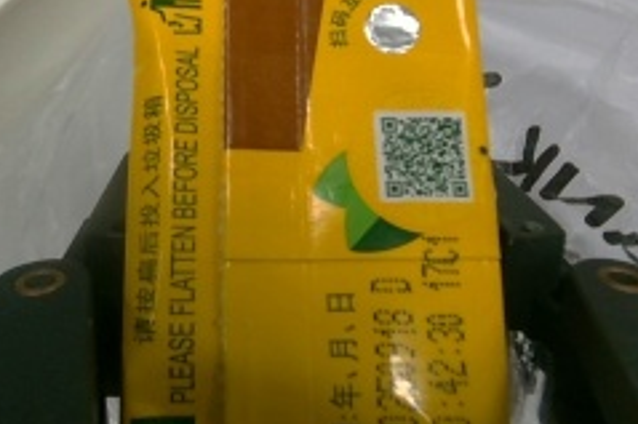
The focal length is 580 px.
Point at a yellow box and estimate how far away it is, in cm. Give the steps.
Location: (316, 334)
Endpoints: (129, 214), (495, 214)
Size in pixels = 495 - 129 = 366 px
Physical size ~ 4.7 cm
Depth = focal length * physical size / size in pixels = 580 * 4.7 / 366 = 7.4 cm
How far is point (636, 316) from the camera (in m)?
0.067
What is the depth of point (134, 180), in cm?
7.7
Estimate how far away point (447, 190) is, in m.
0.074
